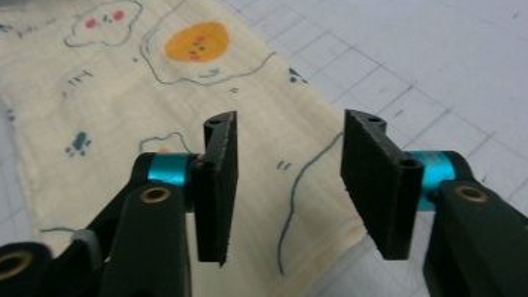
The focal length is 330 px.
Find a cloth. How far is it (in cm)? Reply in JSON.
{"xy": [124, 58], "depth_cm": 21.1}
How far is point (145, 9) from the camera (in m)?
0.235
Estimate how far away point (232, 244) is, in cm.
13.0
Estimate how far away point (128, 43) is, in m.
0.219
